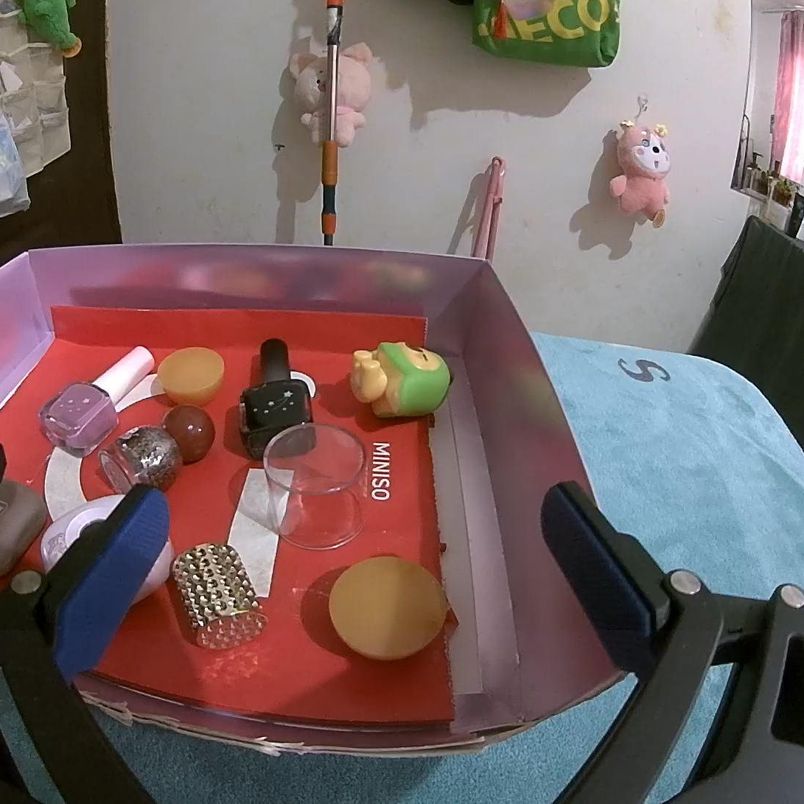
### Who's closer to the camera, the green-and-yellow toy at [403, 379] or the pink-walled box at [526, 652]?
the pink-walled box

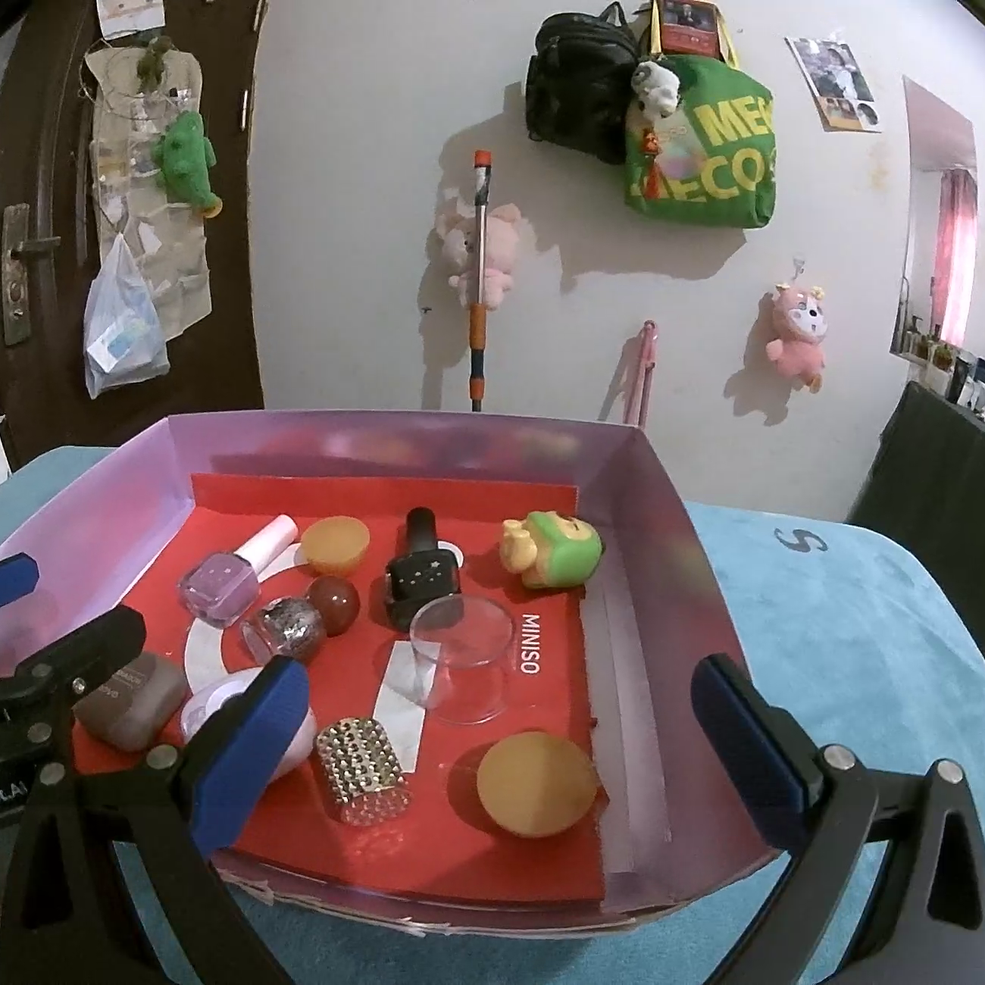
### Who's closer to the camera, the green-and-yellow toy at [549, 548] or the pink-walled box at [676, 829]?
the pink-walled box

